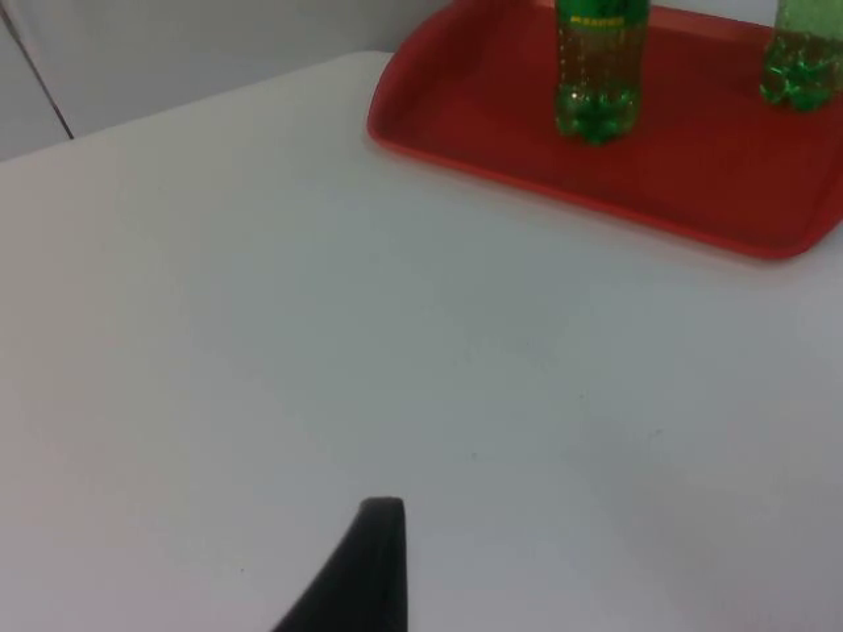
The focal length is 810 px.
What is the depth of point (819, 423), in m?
0.45
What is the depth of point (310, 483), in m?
0.46
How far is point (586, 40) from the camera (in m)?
0.56
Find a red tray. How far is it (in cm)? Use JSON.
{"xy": [718, 167], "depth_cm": 58.8}
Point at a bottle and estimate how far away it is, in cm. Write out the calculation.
Pixel: (601, 32)
Edge pixels: (559, 72), (640, 72)
Span in the image = 640 - 559 = 81 px
Actual span ~ 5.8 cm
Depth = focal length * actual span / span in the image = 810 * 5.8 / 81 = 58.0 cm
